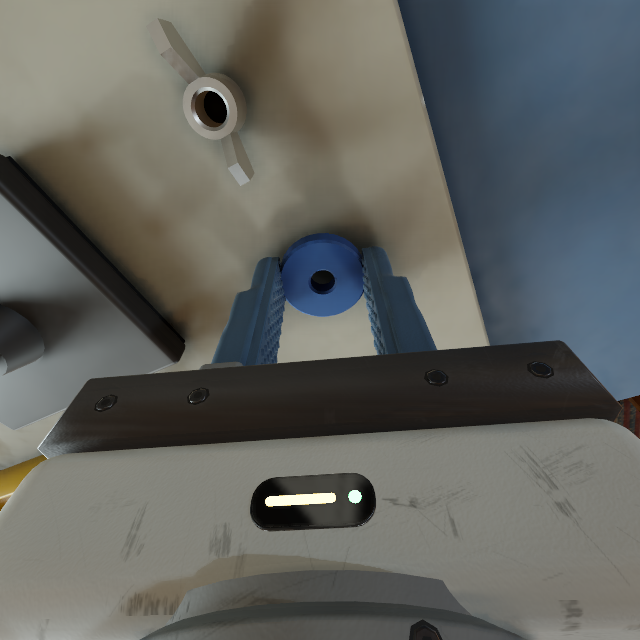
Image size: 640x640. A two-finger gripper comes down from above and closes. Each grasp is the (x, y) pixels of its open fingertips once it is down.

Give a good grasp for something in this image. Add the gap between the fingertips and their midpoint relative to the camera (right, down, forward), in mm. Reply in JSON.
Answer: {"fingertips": [[180, 147], [255, 57]], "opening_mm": 41, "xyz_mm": [-37, -76, 121]}

